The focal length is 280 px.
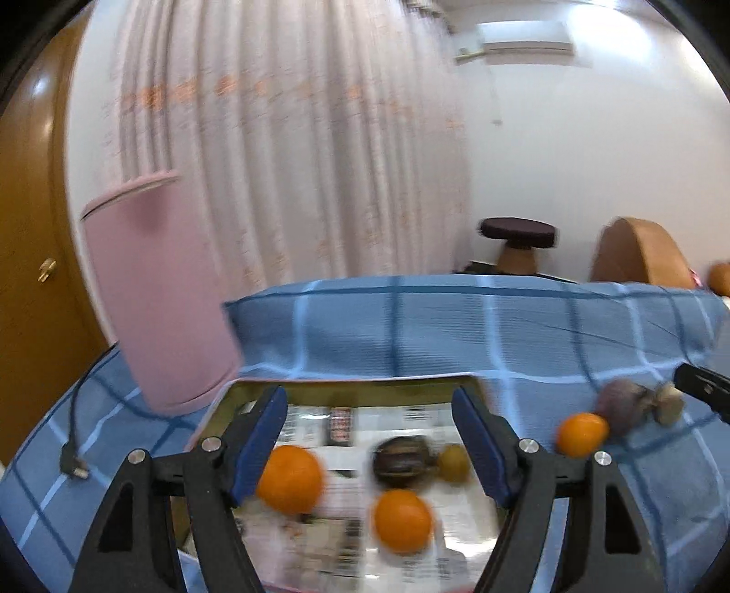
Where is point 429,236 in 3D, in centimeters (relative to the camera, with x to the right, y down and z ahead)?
(43.0, -54.6, 187.2)

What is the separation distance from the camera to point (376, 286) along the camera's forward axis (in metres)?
0.320

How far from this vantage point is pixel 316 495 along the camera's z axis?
14.2cm

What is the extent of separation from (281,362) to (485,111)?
2.599 m

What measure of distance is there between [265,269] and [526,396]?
3.275ft

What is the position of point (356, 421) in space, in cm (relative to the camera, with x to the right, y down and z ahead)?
(-0.9, 8.5, 21.2)

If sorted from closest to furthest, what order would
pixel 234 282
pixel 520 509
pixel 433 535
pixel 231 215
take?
1. pixel 520 509
2. pixel 433 535
3. pixel 231 215
4. pixel 234 282

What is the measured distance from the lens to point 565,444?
0.148 m

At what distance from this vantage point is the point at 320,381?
0.208 metres

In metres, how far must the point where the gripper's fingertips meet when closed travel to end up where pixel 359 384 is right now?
0.077

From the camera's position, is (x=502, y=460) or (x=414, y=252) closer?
(x=502, y=460)

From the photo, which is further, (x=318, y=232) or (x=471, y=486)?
(x=318, y=232)

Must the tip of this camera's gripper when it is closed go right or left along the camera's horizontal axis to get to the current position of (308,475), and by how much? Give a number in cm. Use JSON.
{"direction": "left", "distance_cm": 3.5}

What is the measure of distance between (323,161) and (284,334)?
1.032 metres

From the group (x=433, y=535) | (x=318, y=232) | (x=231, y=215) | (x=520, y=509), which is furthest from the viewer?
(x=318, y=232)

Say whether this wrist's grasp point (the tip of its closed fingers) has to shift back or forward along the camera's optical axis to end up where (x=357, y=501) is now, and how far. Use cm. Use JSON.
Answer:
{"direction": "forward", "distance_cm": 2.3}

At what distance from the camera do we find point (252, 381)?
0.211m

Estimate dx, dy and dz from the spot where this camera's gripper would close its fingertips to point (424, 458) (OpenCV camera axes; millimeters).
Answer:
(35, 54, 25)

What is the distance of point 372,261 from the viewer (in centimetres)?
137.1

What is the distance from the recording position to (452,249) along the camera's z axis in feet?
7.182

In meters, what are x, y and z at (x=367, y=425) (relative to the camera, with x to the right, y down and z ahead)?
(0.000, 0.087, 0.209)

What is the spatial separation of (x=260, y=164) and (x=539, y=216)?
2.216 meters

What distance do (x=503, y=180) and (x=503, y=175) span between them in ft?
0.166

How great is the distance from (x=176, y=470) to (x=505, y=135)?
2671 millimetres

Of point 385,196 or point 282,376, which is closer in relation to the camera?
point 282,376

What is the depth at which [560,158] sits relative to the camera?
1634 mm

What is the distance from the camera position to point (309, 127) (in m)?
0.936
